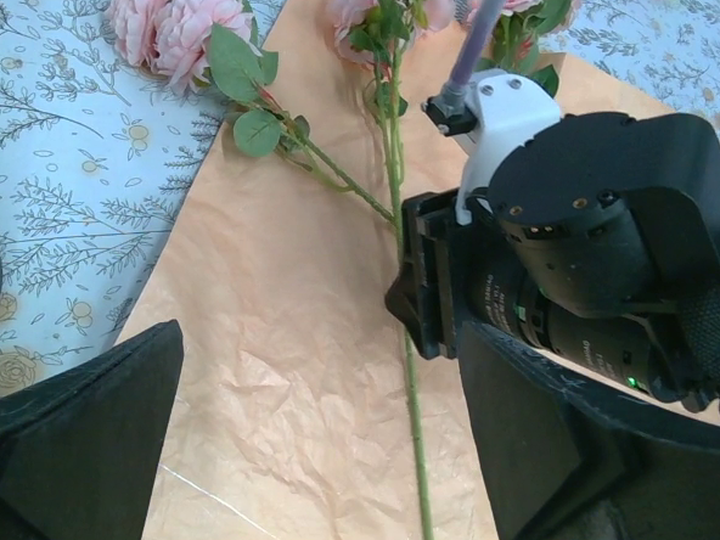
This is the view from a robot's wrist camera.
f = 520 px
measured depth of the surface at (79, 217) (inches) ... 13
the surface at (179, 283) z distance from camera (inches) ... 12
distance the surface at (44, 338) to the surface at (560, 166) (inches) ... 11
